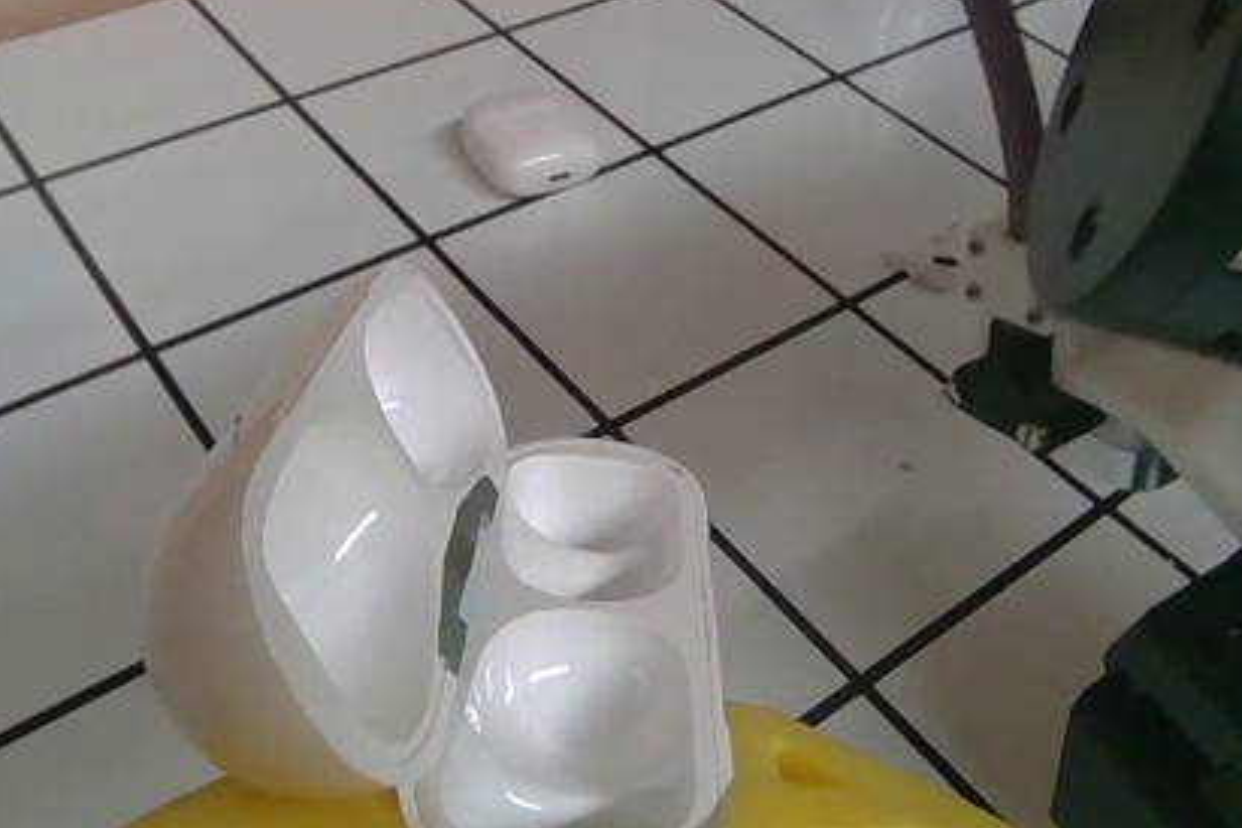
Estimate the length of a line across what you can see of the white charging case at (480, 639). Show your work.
Physical size ≈ 3.8 cm
Edge pixels: (219, 446), (720, 817)
Size in pixels = sqrt((720 - 219)^2 + (817 - 446)^2) = 623 px
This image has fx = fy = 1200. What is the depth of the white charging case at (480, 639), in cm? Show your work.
Depth = focal length * physical size / size in pixels = 1200 * 3.8 / 623 = 7.3 cm
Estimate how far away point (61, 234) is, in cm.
40.0
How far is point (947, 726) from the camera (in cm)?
28.6
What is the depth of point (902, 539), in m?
0.33
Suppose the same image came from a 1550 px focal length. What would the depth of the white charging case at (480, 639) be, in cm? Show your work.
Depth = focal length * physical size / size in pixels = 1550 * 3.8 / 623 = 9.5 cm
